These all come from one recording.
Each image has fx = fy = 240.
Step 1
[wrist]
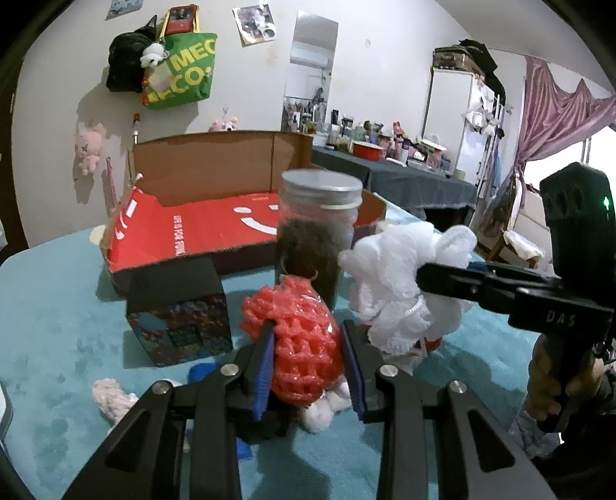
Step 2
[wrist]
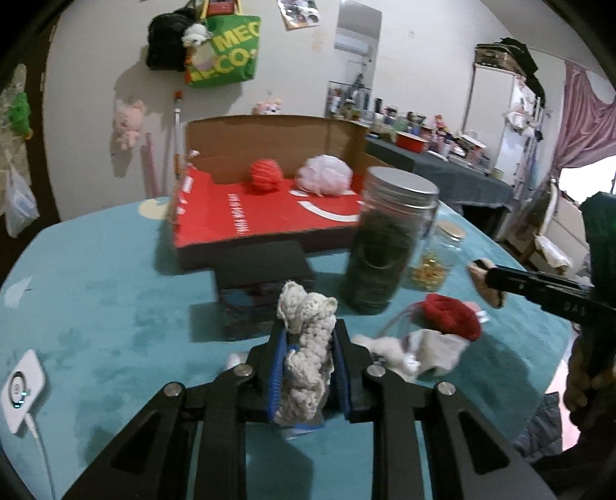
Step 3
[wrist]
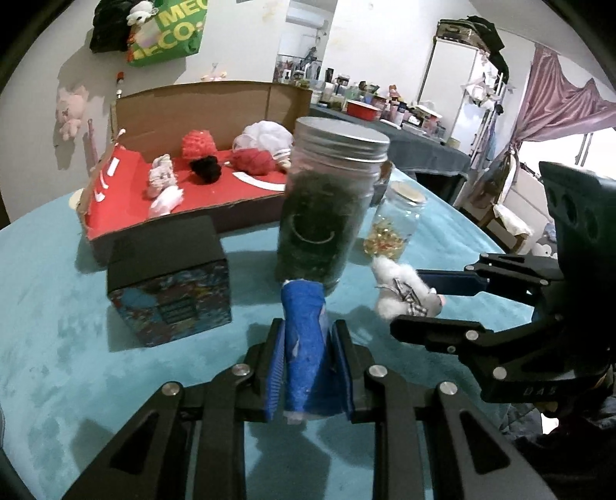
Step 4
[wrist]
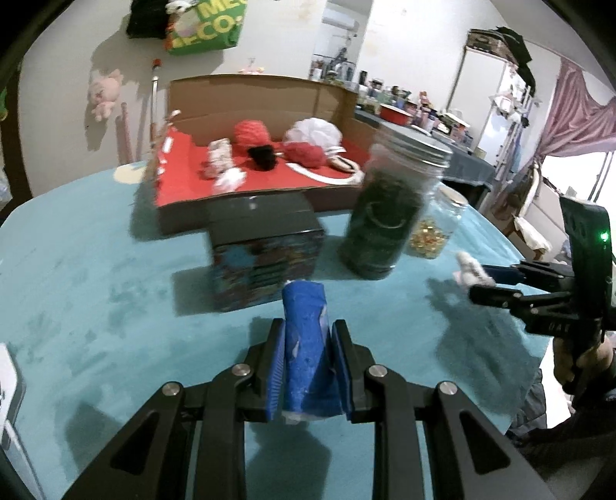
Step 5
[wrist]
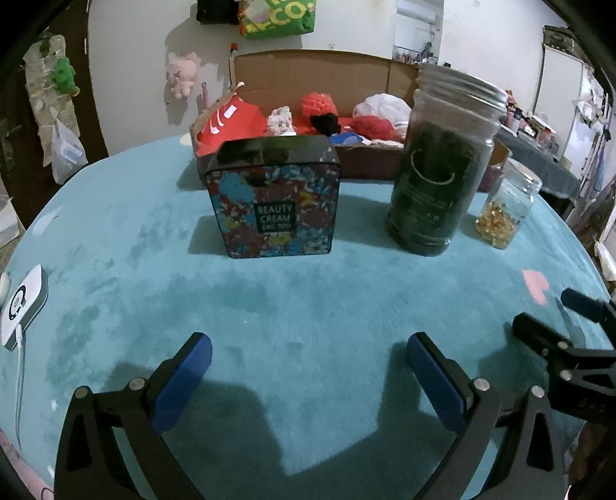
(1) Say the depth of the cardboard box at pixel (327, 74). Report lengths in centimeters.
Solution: about 30.9 centimeters
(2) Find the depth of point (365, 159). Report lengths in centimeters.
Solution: about 19.4 centimeters
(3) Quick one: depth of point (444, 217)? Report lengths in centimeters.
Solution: about 12.8 centimeters
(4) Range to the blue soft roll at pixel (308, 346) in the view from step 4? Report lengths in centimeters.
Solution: about 10.3 centimeters
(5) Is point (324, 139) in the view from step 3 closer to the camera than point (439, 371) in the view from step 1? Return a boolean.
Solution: true
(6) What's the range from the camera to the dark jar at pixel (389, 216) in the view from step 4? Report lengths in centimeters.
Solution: about 16.0 centimeters
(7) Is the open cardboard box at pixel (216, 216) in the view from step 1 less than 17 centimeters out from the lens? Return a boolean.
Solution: false
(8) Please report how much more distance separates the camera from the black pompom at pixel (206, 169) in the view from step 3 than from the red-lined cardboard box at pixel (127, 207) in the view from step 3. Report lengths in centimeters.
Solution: about 6.4 centimeters
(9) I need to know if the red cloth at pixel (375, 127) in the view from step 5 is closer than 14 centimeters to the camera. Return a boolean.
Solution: false
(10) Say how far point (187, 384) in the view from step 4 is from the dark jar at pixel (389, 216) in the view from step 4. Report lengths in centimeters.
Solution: about 17.4 centimeters
